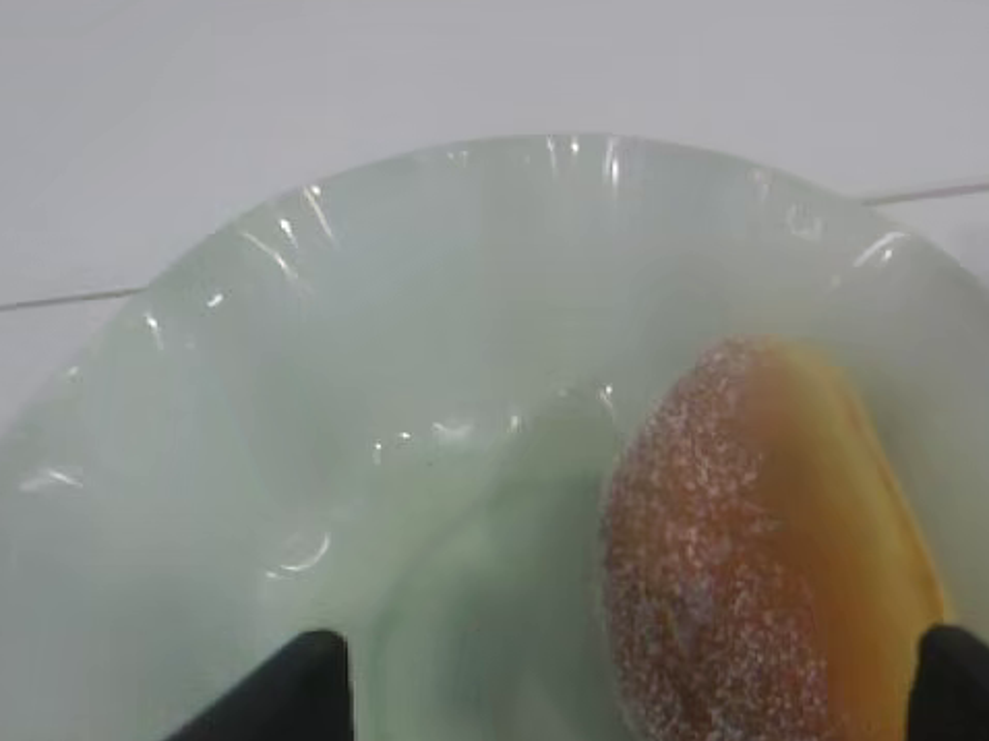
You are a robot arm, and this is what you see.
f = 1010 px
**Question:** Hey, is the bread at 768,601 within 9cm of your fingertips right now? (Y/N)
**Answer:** Y

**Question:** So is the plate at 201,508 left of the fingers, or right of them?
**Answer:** Left

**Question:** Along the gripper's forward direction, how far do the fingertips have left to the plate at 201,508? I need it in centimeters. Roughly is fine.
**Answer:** About 9cm

